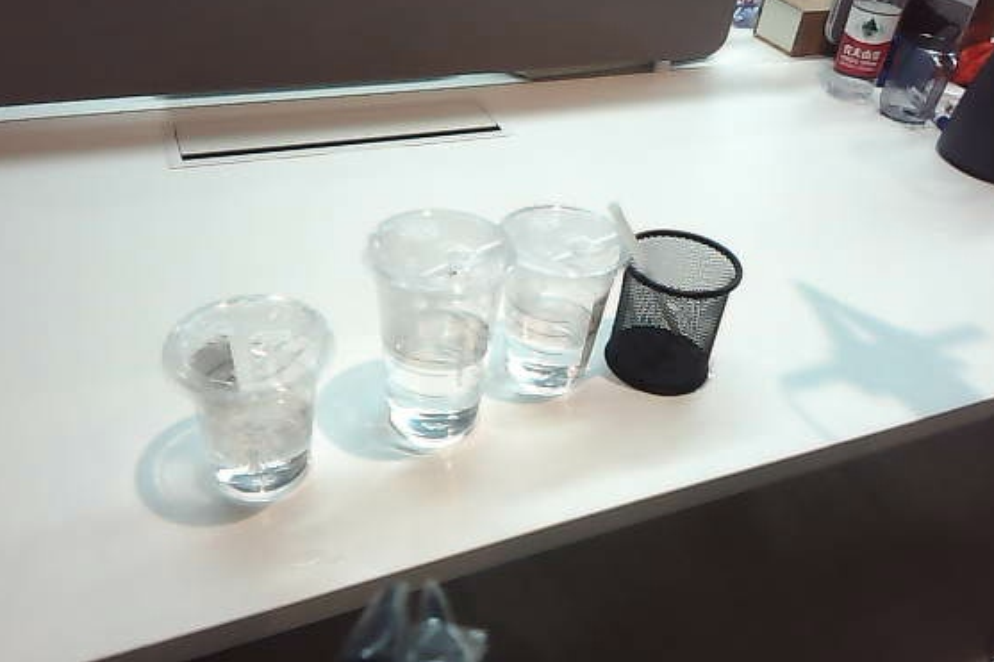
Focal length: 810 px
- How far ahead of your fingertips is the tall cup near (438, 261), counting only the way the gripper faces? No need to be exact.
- approximately 38 cm
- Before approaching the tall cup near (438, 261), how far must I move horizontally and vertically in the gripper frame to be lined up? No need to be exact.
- left 3 cm, down 14 cm
